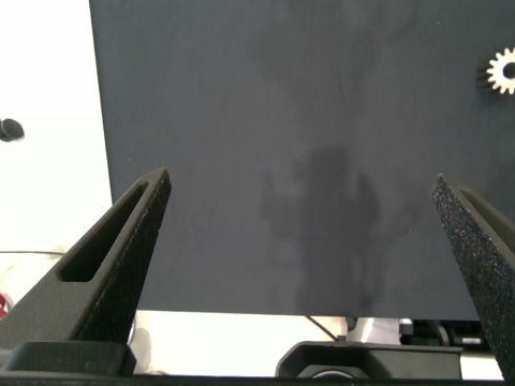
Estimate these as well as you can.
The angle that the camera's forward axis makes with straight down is 13 deg.
